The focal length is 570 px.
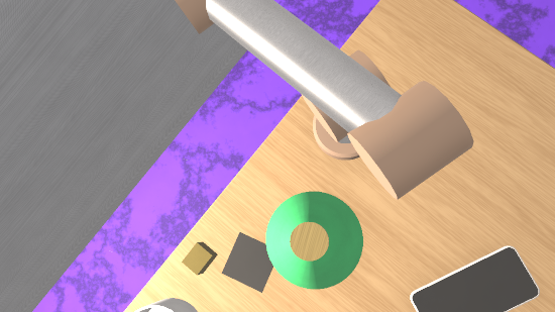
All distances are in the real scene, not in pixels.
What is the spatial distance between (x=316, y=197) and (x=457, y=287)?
0.302 metres

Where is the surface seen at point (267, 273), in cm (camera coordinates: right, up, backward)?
(-1.3, -15.3, -75.1)

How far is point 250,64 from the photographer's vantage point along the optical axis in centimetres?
152.9

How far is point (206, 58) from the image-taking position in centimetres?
133.7

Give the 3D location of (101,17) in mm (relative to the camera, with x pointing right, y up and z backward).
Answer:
(-276, 217, -880)

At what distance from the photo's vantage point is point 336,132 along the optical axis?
0.558m

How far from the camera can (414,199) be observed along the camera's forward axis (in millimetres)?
747

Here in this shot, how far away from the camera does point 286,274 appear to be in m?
0.513

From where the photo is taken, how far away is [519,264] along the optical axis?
28.19 inches

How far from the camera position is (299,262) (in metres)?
0.479

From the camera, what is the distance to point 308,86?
0.467 metres

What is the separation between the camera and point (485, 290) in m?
0.716

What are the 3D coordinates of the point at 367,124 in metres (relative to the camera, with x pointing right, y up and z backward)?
(0.068, 0.024, -0.439)
